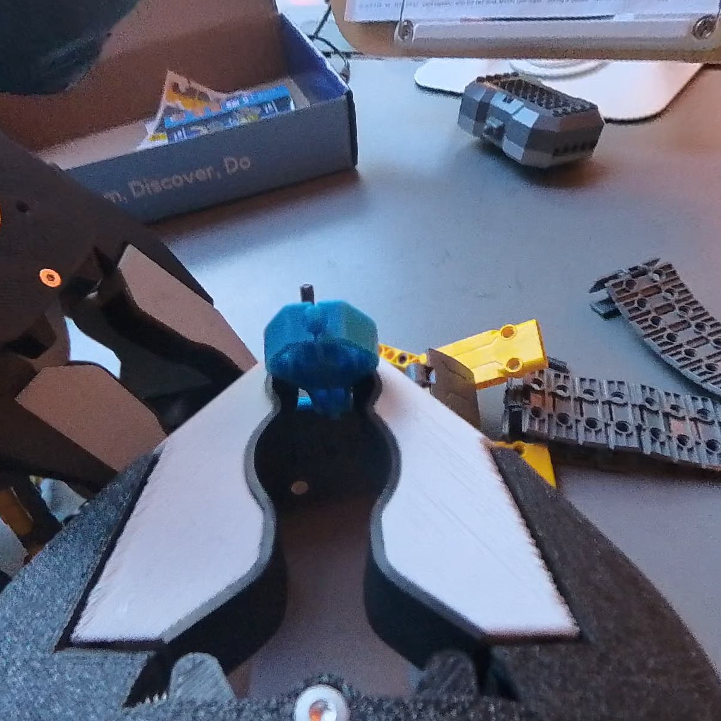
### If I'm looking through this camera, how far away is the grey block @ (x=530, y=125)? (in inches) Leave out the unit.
13.6

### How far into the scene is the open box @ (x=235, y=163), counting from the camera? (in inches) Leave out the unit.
14.8

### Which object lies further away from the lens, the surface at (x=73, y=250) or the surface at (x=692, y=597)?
surface at (x=692, y=597)

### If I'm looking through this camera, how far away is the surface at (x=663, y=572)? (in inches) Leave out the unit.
7.3

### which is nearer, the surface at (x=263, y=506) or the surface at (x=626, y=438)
surface at (x=263, y=506)

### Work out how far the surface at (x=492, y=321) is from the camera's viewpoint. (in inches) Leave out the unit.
11.2

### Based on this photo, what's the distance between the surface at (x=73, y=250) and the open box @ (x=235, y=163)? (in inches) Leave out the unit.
9.8

